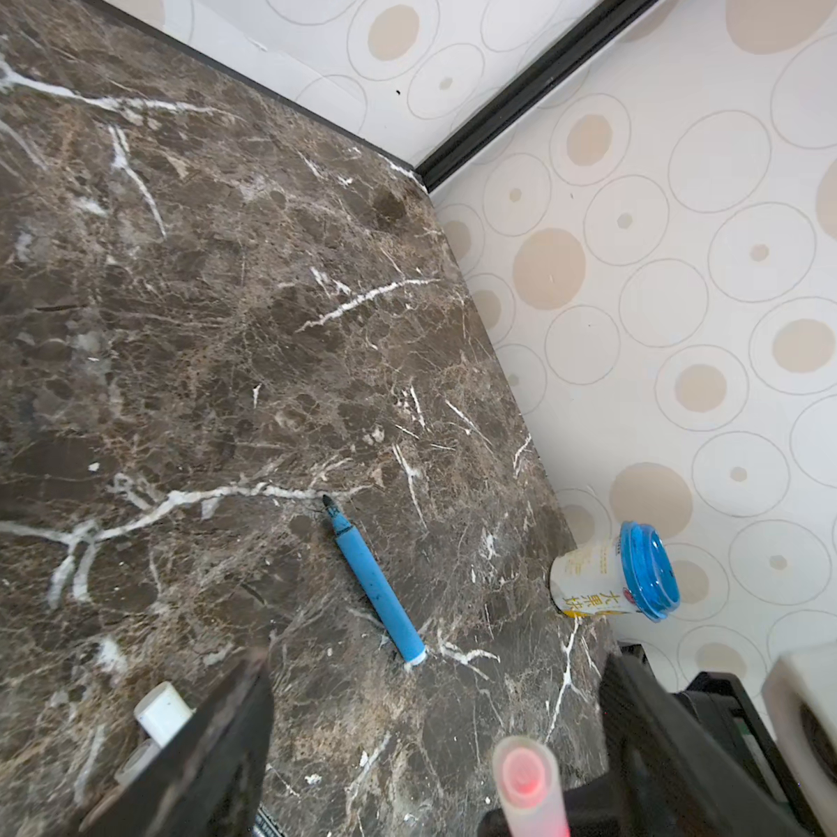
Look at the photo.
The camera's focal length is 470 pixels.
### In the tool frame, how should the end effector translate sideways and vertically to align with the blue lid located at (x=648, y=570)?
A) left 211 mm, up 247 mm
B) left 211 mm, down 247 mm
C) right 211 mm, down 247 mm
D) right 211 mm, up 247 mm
C)

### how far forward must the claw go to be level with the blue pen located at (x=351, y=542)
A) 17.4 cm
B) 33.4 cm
A)

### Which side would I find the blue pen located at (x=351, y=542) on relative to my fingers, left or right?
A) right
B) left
B)

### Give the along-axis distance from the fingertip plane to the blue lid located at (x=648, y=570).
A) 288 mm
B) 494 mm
A)

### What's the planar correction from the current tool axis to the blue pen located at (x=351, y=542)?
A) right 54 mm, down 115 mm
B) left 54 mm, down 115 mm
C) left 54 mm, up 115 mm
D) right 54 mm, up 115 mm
B)

